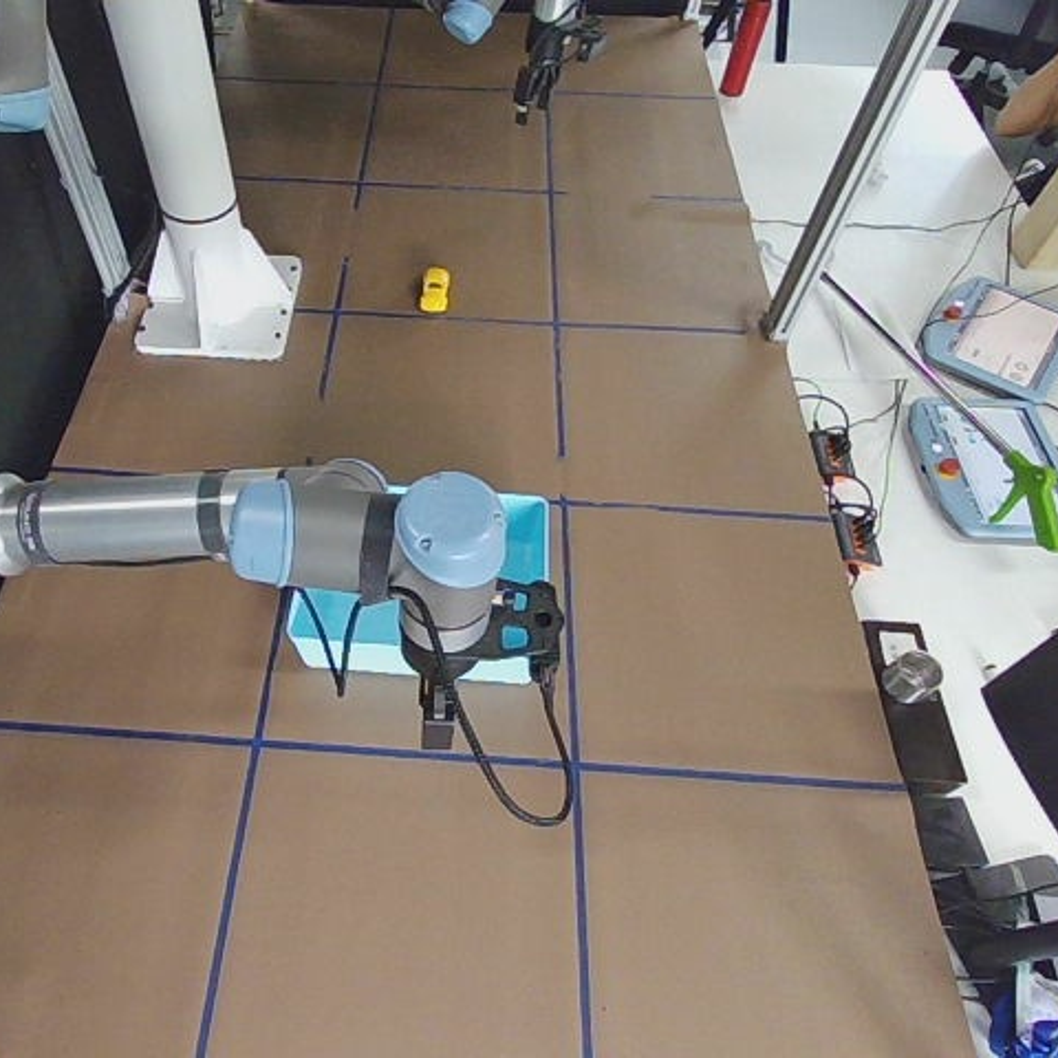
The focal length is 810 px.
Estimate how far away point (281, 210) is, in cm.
164.9
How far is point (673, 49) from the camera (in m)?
2.06
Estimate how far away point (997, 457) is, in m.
1.31
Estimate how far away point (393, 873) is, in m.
0.94
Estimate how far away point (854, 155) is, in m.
1.17
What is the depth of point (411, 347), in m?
1.44
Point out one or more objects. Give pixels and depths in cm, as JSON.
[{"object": "orange black connector block", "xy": [856, 527], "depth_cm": 128.6}, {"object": "green handled grabber tool", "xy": [1037, 481], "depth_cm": 124.2}, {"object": "black monitor edge", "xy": [1054, 708], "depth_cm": 90.5}, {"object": "aluminium frame post", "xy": [854, 175], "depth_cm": 117.4}, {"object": "red fire extinguisher", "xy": [750, 31], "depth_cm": 200.3}, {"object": "black box under cup", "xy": [924, 743], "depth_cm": 106.0}]
